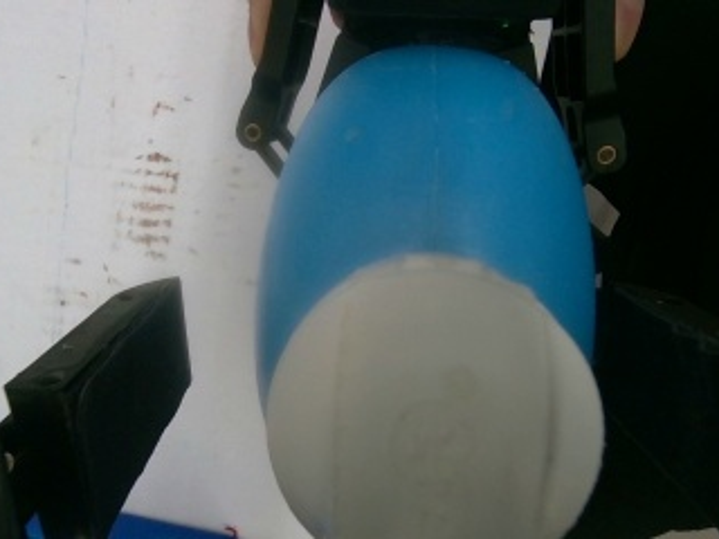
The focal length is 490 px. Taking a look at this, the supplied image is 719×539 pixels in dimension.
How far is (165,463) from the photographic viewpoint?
0.351 metres

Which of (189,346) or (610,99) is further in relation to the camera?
(189,346)

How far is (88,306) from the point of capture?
1.111 feet

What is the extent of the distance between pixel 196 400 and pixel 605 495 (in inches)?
14.29

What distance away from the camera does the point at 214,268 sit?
1.098ft

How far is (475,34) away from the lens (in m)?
0.108

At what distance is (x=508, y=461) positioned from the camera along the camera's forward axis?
0.065 metres

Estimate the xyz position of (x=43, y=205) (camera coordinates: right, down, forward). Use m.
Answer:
(-0.221, -0.045, 0.331)

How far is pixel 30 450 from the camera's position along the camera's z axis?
63mm

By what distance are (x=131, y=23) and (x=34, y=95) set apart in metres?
0.083

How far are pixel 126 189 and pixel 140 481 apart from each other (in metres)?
0.213

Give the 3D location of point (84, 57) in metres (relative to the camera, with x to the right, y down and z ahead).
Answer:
(-0.186, -0.143, 0.320)

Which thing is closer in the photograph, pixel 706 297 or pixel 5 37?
pixel 5 37

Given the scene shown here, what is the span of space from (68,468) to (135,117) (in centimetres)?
31.2

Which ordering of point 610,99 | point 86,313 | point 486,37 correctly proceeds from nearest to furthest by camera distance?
1. point 486,37
2. point 610,99
3. point 86,313

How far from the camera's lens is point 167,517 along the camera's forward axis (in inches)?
14.04

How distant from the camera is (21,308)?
339 mm
